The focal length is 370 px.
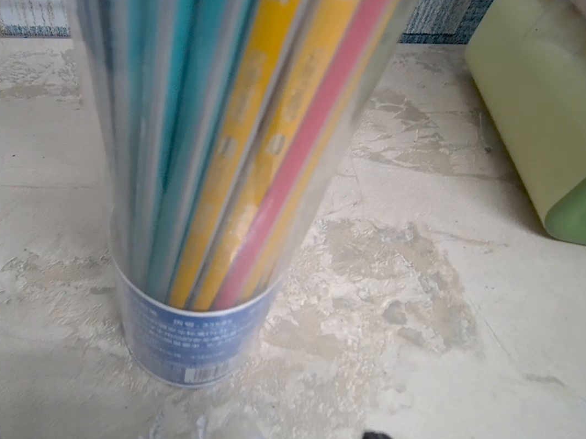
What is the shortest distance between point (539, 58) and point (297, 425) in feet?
0.899

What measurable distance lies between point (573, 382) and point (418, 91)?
24.1cm

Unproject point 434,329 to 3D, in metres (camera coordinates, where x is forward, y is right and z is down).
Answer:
(0.217, 0.069, 0.054)

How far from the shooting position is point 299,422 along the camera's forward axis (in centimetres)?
16.4

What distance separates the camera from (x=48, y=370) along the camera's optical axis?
5.53 inches

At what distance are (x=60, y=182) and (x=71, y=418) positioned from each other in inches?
5.44

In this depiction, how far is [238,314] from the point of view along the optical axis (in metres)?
0.114

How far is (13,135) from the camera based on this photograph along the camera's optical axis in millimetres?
222

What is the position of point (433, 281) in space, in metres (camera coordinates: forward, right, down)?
(0.238, 0.075, 0.034)

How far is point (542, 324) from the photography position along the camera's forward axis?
9.40 inches

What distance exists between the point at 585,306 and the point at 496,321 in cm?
5.7

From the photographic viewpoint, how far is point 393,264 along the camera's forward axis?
23.8cm

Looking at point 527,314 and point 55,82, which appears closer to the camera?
point 527,314

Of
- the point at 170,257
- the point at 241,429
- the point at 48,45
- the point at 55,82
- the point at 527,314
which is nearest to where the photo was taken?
the point at 170,257

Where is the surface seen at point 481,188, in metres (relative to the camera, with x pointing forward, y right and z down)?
(0.305, 0.123, -0.019)

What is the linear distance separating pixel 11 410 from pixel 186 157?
14.1 cm

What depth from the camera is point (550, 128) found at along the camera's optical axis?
0.921ft

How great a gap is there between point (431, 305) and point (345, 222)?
64 mm

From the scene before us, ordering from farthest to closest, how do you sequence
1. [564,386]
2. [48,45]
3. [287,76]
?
[48,45], [564,386], [287,76]

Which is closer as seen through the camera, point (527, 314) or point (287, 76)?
point (287, 76)

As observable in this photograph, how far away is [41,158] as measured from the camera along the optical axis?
21.6cm

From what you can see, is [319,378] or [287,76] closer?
[287,76]

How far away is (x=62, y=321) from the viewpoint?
0.155 m
